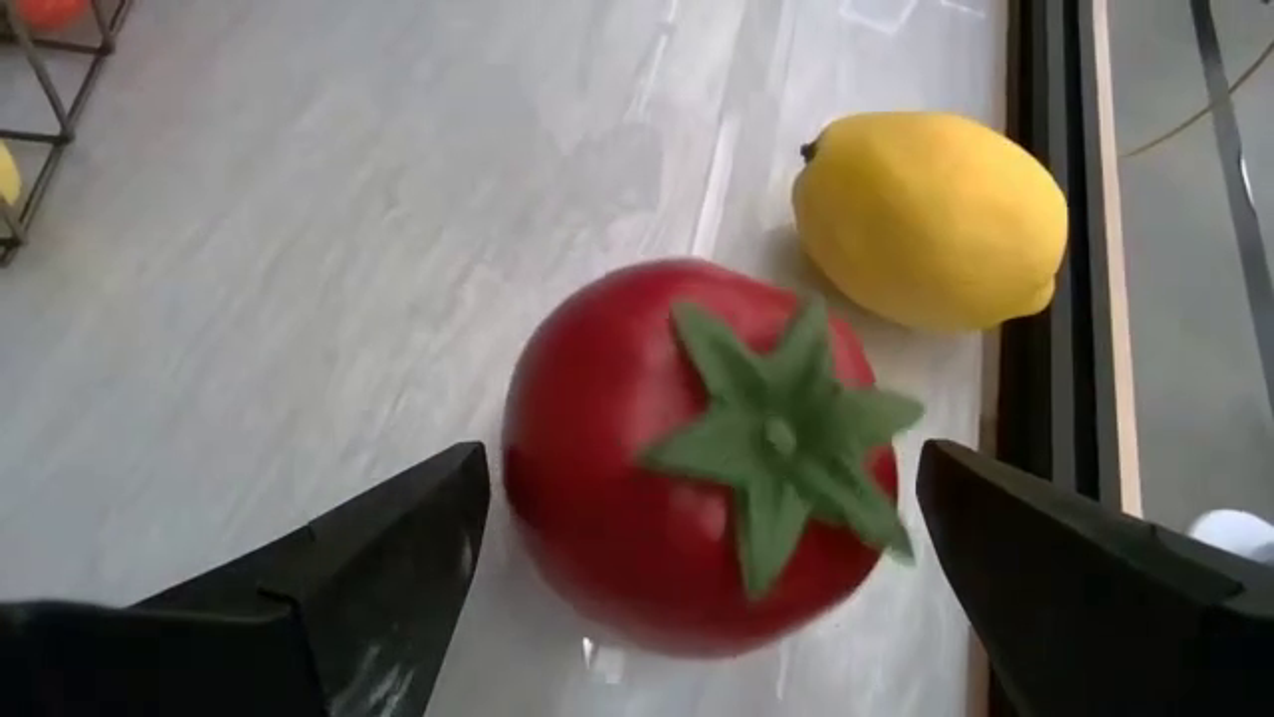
The breadth of the yellow lemon located at (926,216) is about 6 centimeters.
Of the two, the yellow lemon located at (926,216) and the red tomato located at (695,459), the one nearest the camera is the red tomato.
